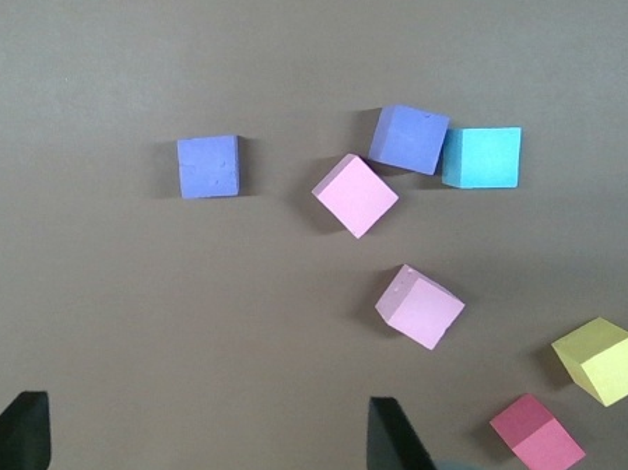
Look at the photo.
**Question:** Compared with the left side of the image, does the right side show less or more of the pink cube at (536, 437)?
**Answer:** more

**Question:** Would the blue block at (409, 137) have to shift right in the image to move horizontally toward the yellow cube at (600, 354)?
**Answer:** yes

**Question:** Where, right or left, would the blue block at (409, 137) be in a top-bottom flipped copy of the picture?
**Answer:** right

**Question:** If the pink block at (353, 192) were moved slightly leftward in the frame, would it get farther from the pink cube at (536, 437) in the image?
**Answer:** yes

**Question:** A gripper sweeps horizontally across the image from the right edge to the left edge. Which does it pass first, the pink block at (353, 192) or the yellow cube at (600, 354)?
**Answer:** the yellow cube

